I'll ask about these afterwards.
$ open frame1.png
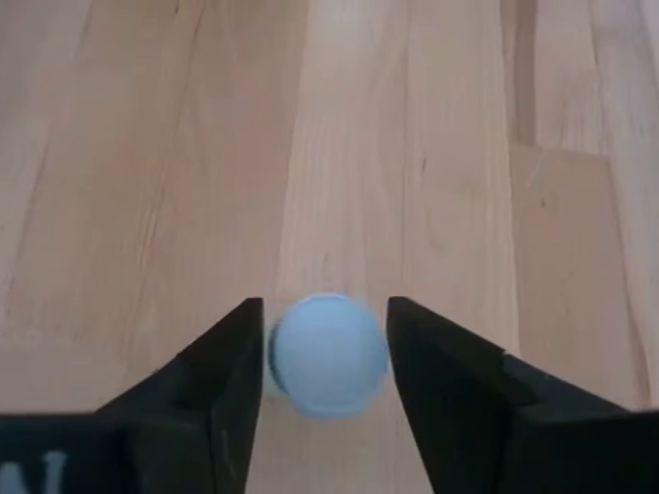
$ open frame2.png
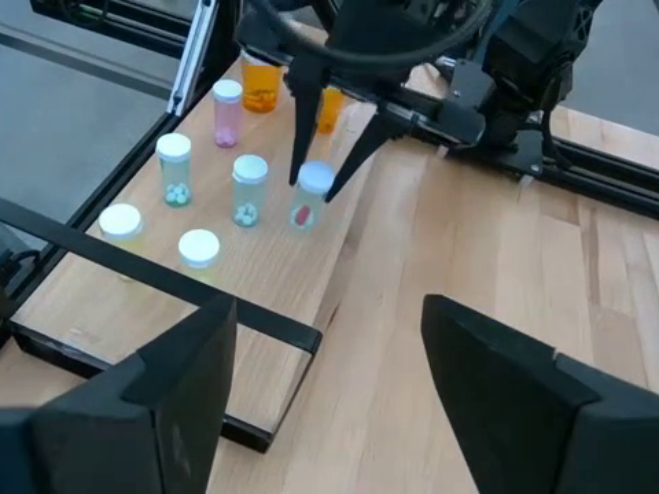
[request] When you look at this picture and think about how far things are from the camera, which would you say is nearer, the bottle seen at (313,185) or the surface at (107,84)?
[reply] The bottle seen at (313,185) is closest.
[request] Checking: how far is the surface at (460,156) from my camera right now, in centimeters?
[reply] Maybe 57.6 cm.
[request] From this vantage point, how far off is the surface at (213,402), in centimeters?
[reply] Close to 8.4 cm.
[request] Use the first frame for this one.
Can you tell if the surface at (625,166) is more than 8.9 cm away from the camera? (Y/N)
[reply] Y.
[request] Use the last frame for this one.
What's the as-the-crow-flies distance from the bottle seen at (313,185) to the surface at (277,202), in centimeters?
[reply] Around 9.1 cm.
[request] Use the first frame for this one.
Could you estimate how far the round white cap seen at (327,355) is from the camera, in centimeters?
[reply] Depth: 9.3 cm.
